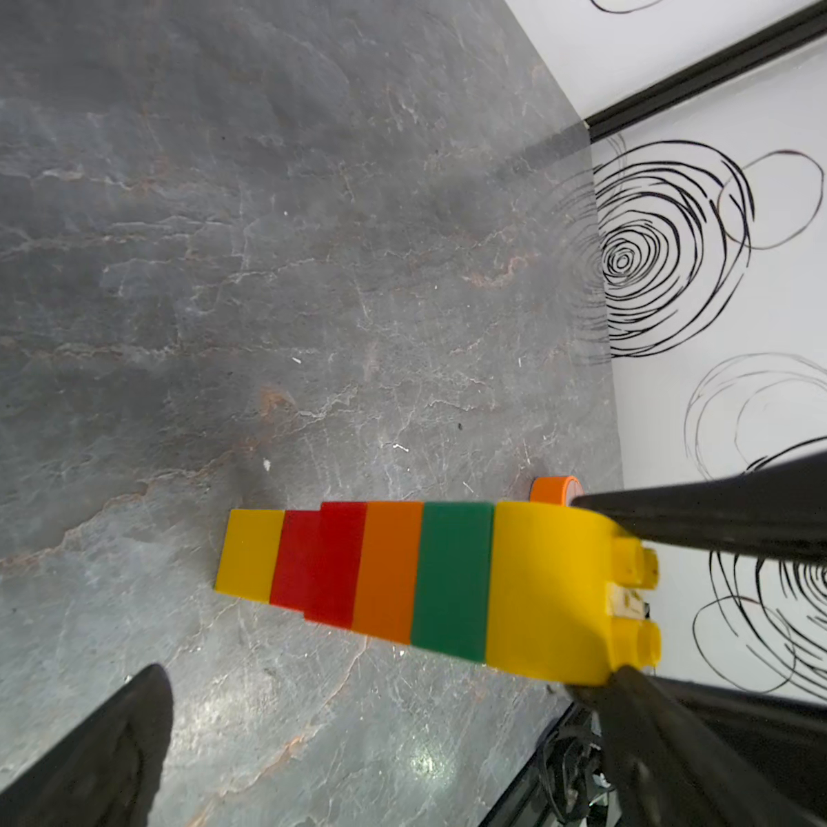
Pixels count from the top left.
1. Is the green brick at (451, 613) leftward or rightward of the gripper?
right
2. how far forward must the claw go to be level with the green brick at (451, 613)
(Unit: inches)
0.4 inches
